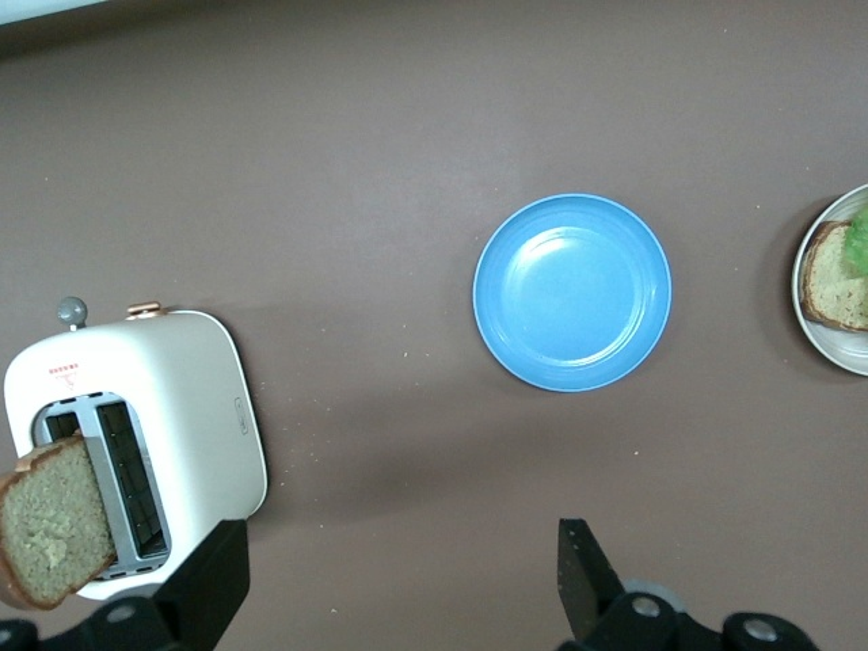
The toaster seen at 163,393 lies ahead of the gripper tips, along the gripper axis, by 0.25 m.
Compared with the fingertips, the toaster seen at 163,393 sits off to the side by 0.21 m to the left.
